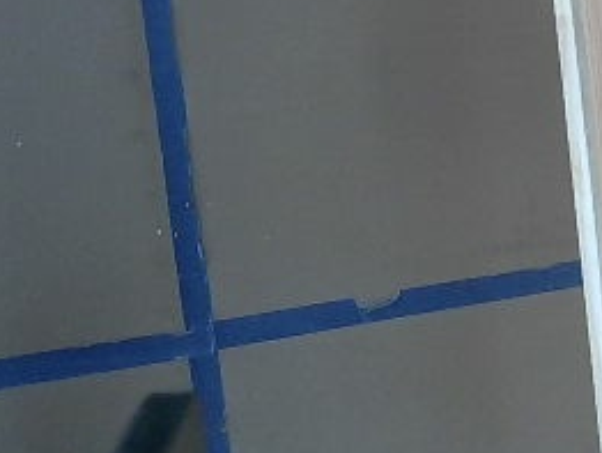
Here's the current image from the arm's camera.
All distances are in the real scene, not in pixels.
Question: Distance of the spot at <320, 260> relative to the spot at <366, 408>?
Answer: It comes to 5.5 cm.

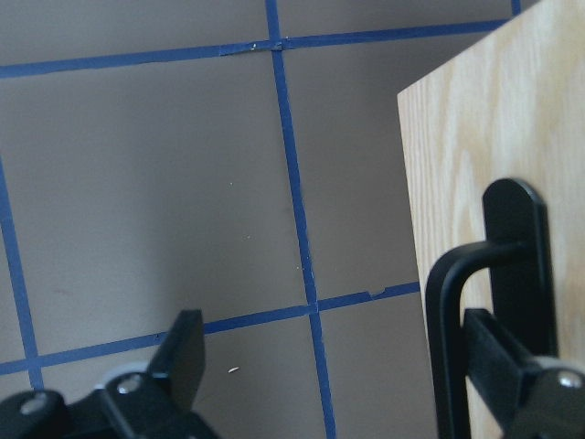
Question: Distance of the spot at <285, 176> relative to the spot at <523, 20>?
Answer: It comes to 23.8 cm.

